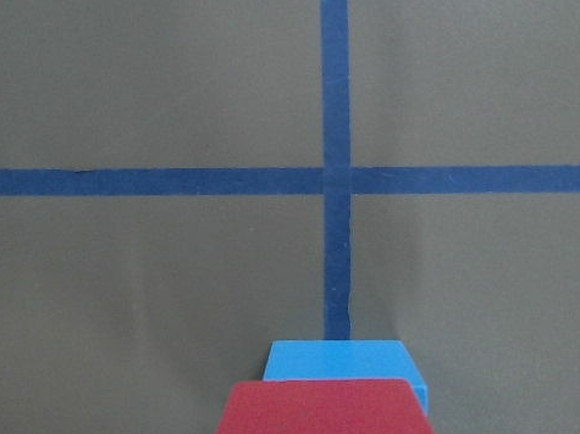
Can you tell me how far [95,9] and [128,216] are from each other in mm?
77

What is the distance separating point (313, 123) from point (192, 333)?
0.298 ft

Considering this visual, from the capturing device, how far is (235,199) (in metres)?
0.211

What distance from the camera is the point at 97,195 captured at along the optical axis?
0.702 feet

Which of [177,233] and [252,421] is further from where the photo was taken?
[177,233]

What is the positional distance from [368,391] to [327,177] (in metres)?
0.084

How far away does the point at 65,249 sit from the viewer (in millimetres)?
216

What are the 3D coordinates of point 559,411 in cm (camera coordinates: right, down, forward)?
(10.1, 7.3, 21.1)

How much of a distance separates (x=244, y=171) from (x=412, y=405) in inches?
4.12

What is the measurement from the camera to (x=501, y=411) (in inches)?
8.35

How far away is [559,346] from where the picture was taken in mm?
209

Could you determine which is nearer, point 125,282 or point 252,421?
point 252,421

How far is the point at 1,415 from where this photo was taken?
222mm

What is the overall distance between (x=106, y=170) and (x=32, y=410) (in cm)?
9.7

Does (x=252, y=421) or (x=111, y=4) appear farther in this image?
(x=111, y=4)

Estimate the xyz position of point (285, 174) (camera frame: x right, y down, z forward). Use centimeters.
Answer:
(-0.2, -1.6, 21.0)

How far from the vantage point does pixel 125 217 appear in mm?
214

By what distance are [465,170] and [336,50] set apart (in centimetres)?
6.5

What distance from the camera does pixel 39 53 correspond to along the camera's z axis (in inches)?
8.32

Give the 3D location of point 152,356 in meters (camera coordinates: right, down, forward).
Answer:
(-0.052, 0.053, 0.217)

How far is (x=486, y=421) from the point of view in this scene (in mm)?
213
